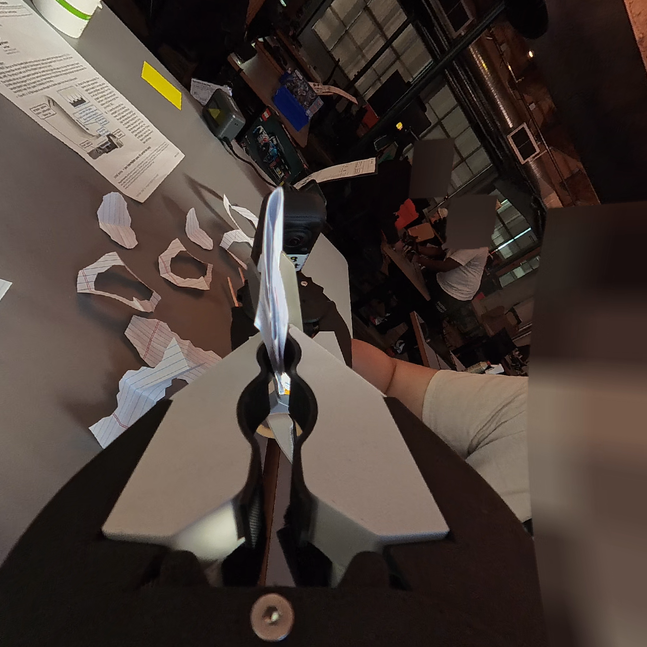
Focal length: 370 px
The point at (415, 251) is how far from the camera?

436.4 cm

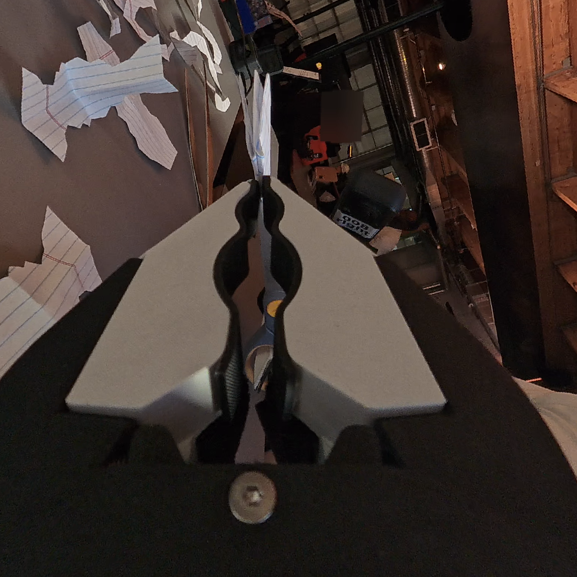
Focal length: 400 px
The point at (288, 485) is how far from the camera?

5.7 cm

